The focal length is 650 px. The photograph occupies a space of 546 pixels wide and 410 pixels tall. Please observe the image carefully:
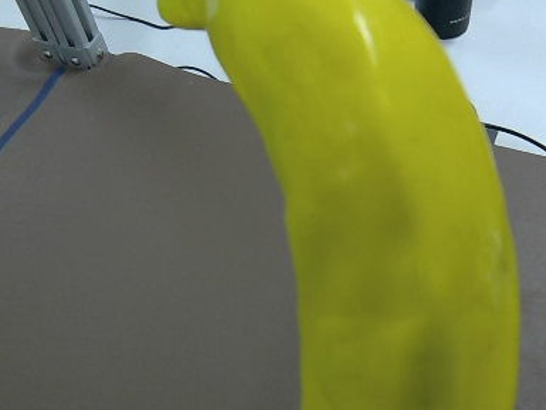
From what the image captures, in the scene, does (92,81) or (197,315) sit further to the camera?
(92,81)

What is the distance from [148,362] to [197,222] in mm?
126

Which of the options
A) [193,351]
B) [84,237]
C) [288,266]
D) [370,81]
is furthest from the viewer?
[84,237]

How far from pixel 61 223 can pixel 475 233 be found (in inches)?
19.92

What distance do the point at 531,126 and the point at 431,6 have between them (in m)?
0.200

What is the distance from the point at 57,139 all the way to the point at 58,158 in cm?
2.4

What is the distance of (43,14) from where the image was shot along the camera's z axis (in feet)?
2.133

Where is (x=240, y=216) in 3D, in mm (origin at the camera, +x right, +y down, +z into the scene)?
(-27, 10, 550)

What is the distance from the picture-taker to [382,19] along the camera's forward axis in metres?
0.112

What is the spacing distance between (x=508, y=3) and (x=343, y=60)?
824 millimetres

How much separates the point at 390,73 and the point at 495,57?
0.734 meters

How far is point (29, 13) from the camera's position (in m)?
0.655

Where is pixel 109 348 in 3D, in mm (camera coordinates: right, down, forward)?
(-120, 106, 490)

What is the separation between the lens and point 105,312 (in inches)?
20.03

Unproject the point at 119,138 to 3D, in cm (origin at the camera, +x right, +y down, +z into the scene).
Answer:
(-14.2, -6.2, 62.1)

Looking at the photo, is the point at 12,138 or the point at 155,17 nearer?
the point at 12,138

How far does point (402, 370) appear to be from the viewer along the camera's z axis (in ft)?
0.356

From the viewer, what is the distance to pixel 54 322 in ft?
1.667

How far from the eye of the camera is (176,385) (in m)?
0.465

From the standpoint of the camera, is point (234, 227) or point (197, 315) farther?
point (234, 227)

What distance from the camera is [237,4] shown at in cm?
12.0

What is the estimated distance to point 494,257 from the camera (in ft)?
0.363

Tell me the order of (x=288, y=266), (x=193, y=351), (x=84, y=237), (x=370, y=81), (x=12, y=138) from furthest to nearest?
(x=12, y=138) > (x=84, y=237) > (x=288, y=266) > (x=193, y=351) > (x=370, y=81)
